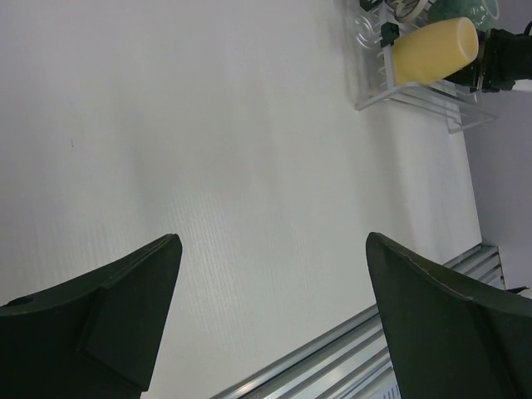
- Would you say the yellow mug is left or right of the gripper?
= right
- Project the fingertip-to-yellow mug vector onto the approach axis: how long is it? Answer in centimetres.
= 35.5
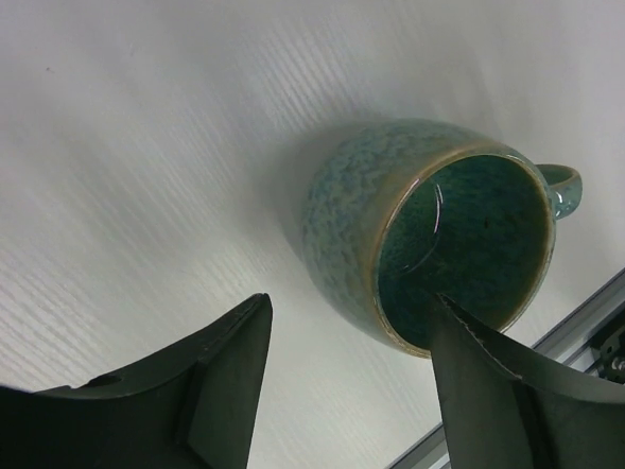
- Would you say the handle is left or right of the gripper?
= right
- Project the fingertip-to-handle vector onto the approach axis: how long is it? Answer in centimetres.
= 7.5
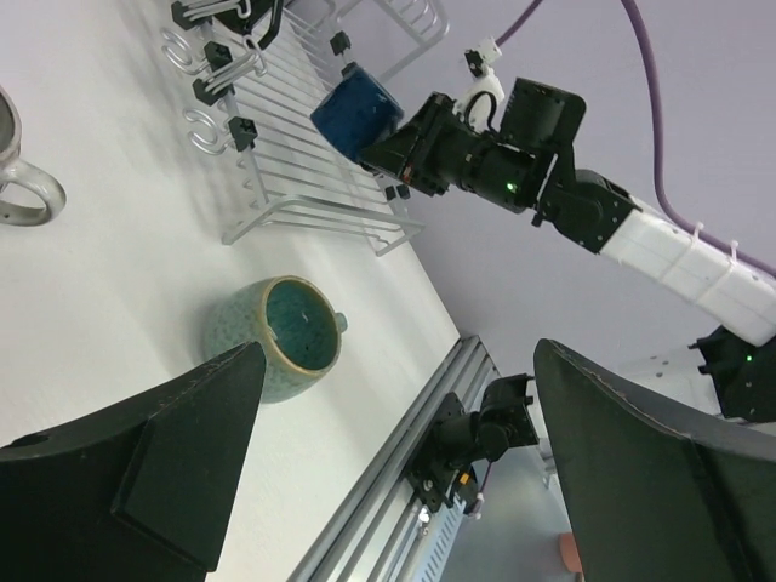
- Would you say the cup at 284,314 is left or right of the gripper?
= left
- Project the fingertip-to-cup at 284,314 vector onto the approach axis: how long is it? Answer in centimetres.
= 19.3
